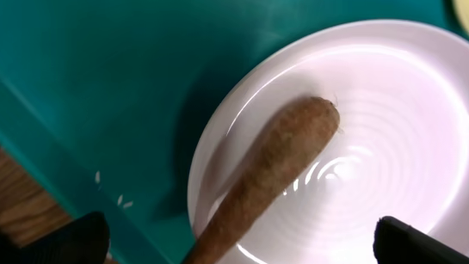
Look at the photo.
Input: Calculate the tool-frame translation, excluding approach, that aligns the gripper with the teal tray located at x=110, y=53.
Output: 6.7 centimeters to the left, 4.4 centimeters up
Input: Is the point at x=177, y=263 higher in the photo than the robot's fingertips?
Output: no
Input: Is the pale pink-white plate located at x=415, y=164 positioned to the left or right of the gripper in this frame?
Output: right
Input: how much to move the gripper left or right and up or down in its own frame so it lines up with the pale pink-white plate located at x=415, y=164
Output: 10.6 centimeters to the right, 2.3 centimeters down
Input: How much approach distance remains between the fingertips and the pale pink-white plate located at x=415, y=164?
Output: about 7.3 centimeters
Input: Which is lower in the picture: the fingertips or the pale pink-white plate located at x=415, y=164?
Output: the fingertips
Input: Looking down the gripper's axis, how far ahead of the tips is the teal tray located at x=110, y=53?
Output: about 7.3 centimeters
